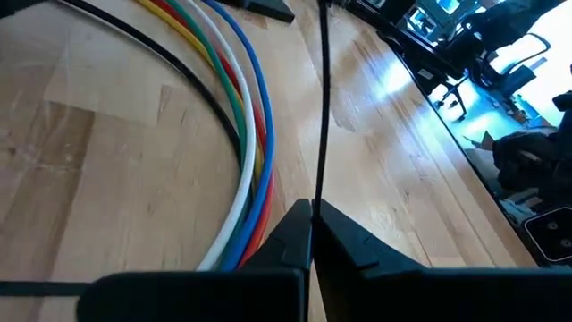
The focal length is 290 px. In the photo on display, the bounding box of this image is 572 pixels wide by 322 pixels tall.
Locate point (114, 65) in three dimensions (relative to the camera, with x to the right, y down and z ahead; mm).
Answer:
(-85, -48, 140)

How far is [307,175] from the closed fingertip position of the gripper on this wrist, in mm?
65

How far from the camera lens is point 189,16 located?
0.189m

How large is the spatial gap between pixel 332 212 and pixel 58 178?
94 mm

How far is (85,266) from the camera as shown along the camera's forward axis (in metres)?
0.088

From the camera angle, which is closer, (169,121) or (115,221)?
(115,221)

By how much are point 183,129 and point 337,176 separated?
3.91 inches

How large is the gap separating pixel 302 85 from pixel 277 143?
8.1 cm

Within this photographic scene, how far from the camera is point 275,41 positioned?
258 mm

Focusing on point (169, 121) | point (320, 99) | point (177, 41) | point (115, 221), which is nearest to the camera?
point (115, 221)

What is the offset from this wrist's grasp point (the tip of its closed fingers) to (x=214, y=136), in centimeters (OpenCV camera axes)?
(-4.8, -3.3, 4.0)

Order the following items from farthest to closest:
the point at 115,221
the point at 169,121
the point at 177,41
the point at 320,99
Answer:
the point at 320,99 → the point at 177,41 → the point at 169,121 → the point at 115,221

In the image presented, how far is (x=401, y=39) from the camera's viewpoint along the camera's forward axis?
1.861ft

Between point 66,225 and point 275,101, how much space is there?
142mm

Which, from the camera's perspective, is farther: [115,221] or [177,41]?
[177,41]

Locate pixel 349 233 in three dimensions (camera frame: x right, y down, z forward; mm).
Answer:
(16, 18, 76)

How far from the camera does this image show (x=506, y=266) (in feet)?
0.823

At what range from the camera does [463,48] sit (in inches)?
24.74

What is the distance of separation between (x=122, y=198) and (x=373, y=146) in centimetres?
19.1

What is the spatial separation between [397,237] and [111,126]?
171 mm

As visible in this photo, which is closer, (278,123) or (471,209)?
(278,123)

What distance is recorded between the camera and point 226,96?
173 millimetres

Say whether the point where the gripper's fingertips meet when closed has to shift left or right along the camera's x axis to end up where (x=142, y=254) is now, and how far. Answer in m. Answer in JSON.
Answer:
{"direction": "left", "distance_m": 0.060}

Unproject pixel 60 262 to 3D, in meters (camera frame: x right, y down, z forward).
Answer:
(-0.068, 0.029, 0.086)

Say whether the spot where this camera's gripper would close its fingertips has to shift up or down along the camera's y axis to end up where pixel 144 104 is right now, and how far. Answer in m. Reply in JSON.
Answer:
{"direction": "up", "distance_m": 0.048}

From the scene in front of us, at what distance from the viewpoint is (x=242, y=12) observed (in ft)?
0.844

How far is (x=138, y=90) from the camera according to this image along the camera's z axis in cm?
13.9
